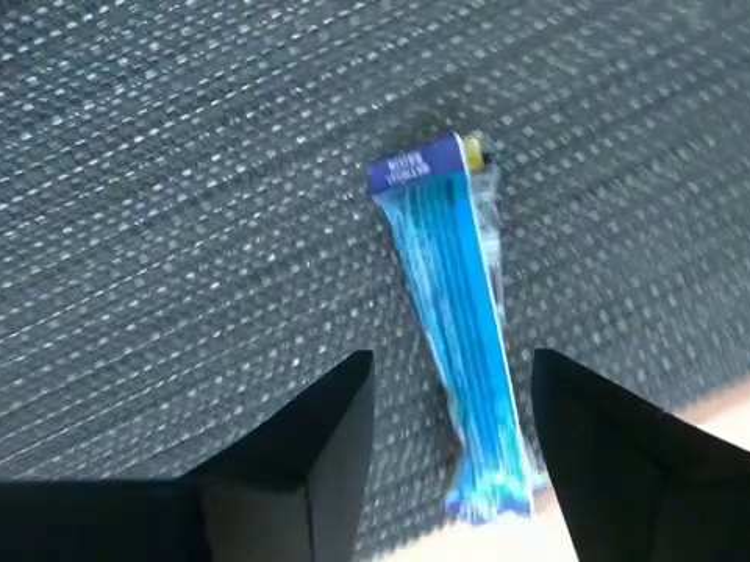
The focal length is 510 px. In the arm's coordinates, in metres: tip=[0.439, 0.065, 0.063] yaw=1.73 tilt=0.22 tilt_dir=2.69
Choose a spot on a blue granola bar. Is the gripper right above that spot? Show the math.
Blue granola bar: at (453, 327)
Spot straight below the gripper: (414, 308)
Error right in the picture ≈ 0.011 m
Error up in the picture ≈ -0.005 m
Picture right, in the arm's axes = (cos(yaw), sin(yaw)) = (cos(1.73), sin(1.73)) = (-0.159, 0.987)
Picture up, in the arm's axes = (-sin(yaw), cos(yaw)) = (-0.987, -0.159)
Move = error right × picture right + error up × picture up = 0.011 × (-0.159, 0.987) + (-0.005) × (-0.987, -0.159) = (0.003, 0.012) m
Goal = tip + move = (0.439, 0.065) + (0.003, 0.012) = (0.442, 0.077) m
Distance to move = √(0.003² + 0.012²) = 0.012 m
Lined up (within 0.02 m)? 0.012 < 0.02, so yes
